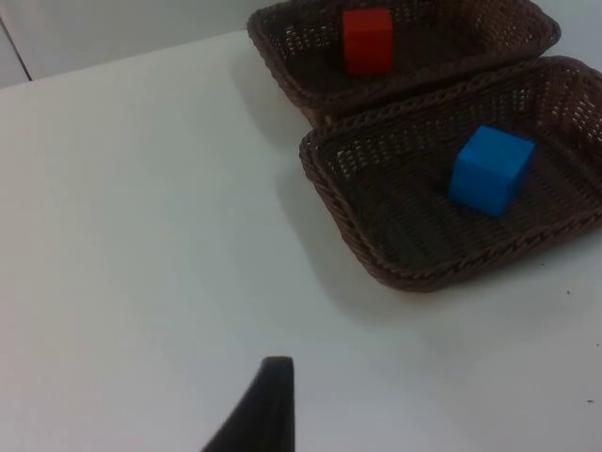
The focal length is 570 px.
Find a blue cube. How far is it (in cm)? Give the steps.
Position in the image: (492, 164)
Opposite edges: (475, 209), (503, 133)
Size in the image = √((503 - 475)² + (209 - 133)²) = 81 px
Real size ≈ 6.8 cm
Depth = focal length · real size / size in the image = 570 · 6.8 / 81 = 47.9 cm
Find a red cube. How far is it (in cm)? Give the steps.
Position in the image: (369, 27)
Opposite edges: (344, 43), (392, 41)
Size in the image = √((392 - 344)² + (43 - 41)²) = 48 px
Real size ≈ 5.0 cm
Depth = focal length · real size / size in the image = 570 · 5.0 / 48 = 59.4 cm
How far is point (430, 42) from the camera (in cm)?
67.3
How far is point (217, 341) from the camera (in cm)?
45.3
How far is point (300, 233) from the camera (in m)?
0.52
